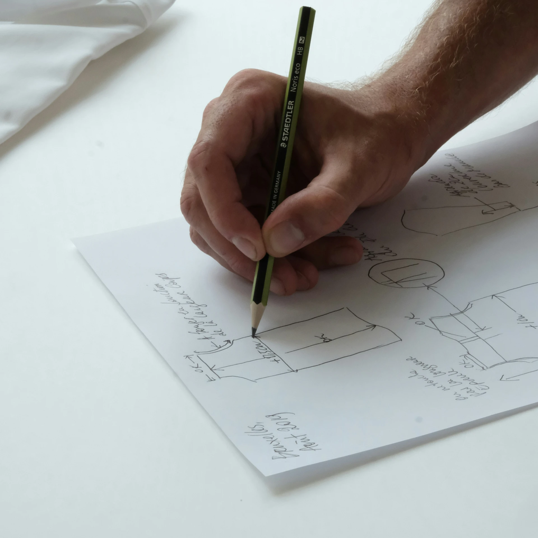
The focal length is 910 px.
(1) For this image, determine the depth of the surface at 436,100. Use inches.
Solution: The camera is 19.9 inches from the surface at 436,100.
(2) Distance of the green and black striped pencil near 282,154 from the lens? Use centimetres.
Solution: Looks like 44.8 centimetres.
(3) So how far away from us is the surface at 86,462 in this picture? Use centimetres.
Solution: Its depth is about 36.5 centimetres.
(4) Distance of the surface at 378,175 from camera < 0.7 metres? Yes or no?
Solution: yes
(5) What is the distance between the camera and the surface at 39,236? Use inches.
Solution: I'd say 19.3 inches.
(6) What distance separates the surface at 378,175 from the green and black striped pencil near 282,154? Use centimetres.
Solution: Estimated: 5.1 centimetres.
